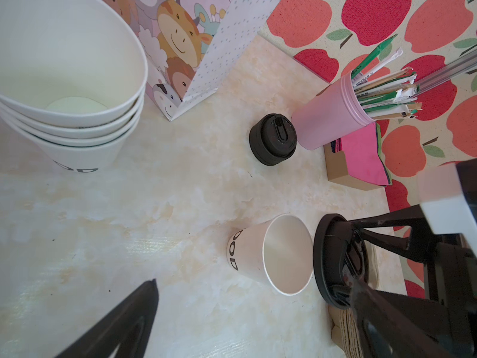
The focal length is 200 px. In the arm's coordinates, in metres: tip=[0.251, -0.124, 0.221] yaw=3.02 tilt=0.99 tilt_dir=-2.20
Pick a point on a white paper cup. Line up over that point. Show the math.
White paper cup: at (56, 52)
Spot straight below the gripper: (156, 267)
Gap right in the picture: about -0.118 m
Gap up in the picture: about 0.153 m
Picture right, in the arm's axes = (cos(yaw), sin(yaw)) = (cos(3.02), sin(3.02)) = (-0.993, 0.121)
Picture up, in the arm's axes = (-sin(yaw), cos(yaw)) = (-0.121, -0.993)
Move = gap right * picture right + gap up * picture up = -0.118 * (-0.993, 0.121) + 0.153 * (-0.121, -0.993) = (0.099, -0.166) m
Target = tip + move = (0.251, -0.124) + (0.099, -0.166) = (0.350, -0.290) m
Length of the move = sqrt(0.099^2 + (-0.166)^2) = 0.193 m
Lined up already (within 0.02 m)? 0.193 >= 0.02, so no
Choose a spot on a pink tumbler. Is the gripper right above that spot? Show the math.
Pink tumbler: at (332, 116)
Spot straight below the gripper: (156, 267)
Gap right in the picture: about 0.272 m
Gap up in the picture: about 0.259 m
Picture right, in the arm's axes = (cos(yaw), sin(yaw)) = (cos(3.02), sin(3.02)) = (-0.993, 0.121)
Picture up, in the arm's axes = (-sin(yaw), cos(yaw)) = (-0.121, -0.993)
Move = gap right * picture right + gap up * picture up = 0.272 * (-0.993, 0.121) + 0.259 * (-0.121, -0.993) = (-0.301, -0.224) m
Target = tip + move = (0.251, -0.124) + (-0.301, -0.224) = (-0.050, -0.348) m
Length of the move = sqrt((-0.301)^2 + (-0.224)^2) = 0.375 m
Lined up (within 0.02 m)? 0.375 >= 0.02, so no
